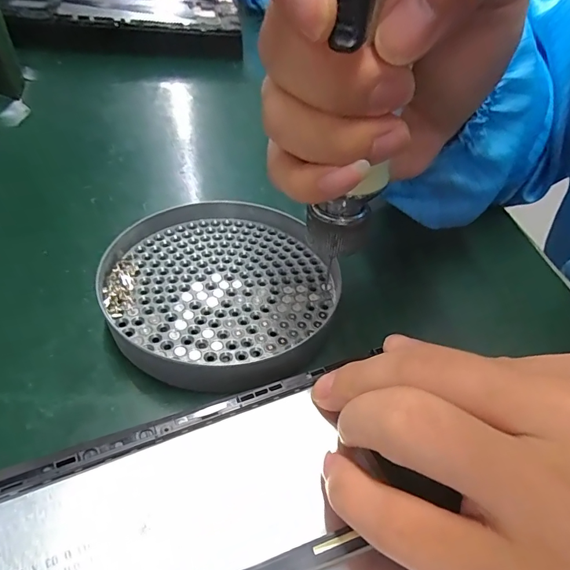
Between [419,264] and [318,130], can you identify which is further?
[419,264]

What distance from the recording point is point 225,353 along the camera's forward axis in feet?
0.581

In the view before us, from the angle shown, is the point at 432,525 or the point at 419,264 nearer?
the point at 432,525

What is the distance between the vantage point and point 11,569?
0.329 ft

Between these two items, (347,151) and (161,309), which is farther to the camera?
(161,309)

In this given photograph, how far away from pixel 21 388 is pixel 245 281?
0.361 ft

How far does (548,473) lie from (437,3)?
11.8cm

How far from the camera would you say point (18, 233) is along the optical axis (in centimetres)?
24.1

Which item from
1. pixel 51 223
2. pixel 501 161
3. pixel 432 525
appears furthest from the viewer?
pixel 51 223

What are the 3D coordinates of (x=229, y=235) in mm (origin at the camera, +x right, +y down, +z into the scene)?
(-31, -26, 238)

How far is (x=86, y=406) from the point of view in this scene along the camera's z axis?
16.4 centimetres

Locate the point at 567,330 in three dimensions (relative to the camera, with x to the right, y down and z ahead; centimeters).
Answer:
(15.0, 2.5, 21.7)

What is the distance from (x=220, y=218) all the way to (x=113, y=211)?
2.84 inches

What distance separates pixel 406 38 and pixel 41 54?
1.379 ft

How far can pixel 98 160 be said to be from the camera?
0.307 meters

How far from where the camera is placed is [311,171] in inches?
5.86

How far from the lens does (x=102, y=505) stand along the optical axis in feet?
0.378

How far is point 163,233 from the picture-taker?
23.5cm

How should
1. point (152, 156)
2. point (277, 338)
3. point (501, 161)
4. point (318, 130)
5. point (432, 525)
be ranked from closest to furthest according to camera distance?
1. point (432, 525)
2. point (318, 130)
3. point (277, 338)
4. point (501, 161)
5. point (152, 156)

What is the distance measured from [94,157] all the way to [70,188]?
42 millimetres

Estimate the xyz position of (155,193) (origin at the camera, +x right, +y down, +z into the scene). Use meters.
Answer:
(-0.085, -0.058, 0.284)

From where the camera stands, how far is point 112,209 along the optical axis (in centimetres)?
26.6

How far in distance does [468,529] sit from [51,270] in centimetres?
22.1
